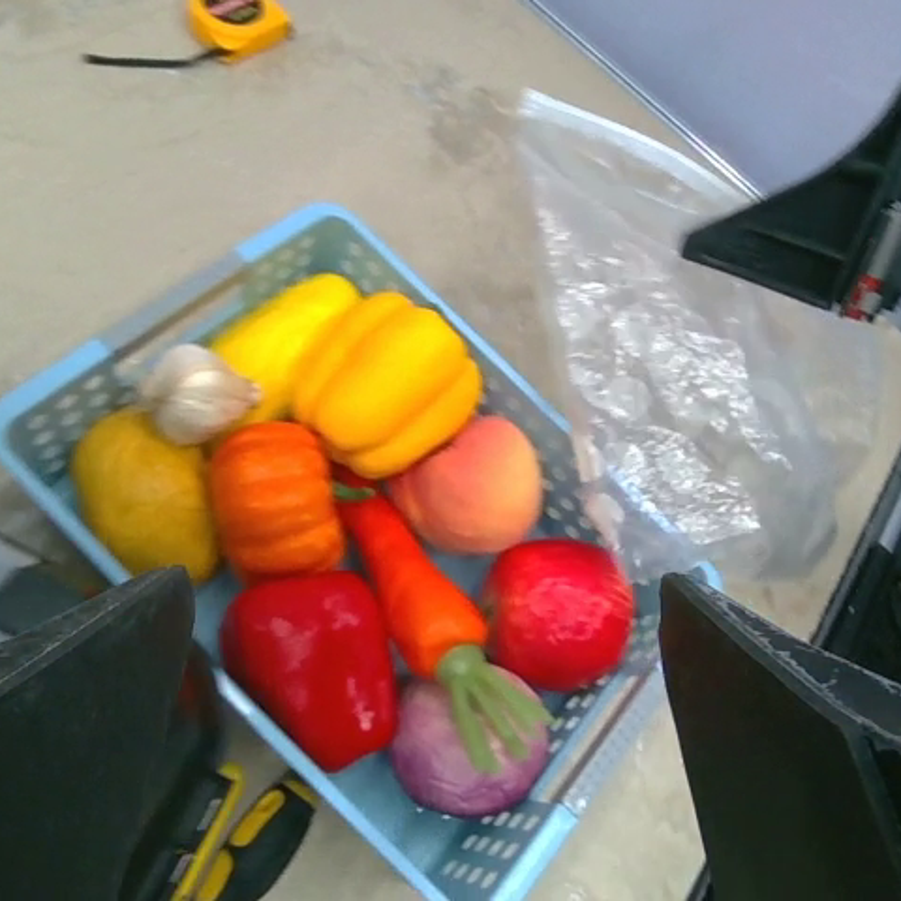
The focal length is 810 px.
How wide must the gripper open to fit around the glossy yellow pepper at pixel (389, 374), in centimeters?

8.0 cm

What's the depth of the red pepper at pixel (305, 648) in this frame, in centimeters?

35.1 cm

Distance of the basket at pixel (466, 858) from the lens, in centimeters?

36.6 cm

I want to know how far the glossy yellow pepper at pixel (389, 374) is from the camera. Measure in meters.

0.379 m

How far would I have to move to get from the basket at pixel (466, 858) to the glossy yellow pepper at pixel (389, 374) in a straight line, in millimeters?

224 mm

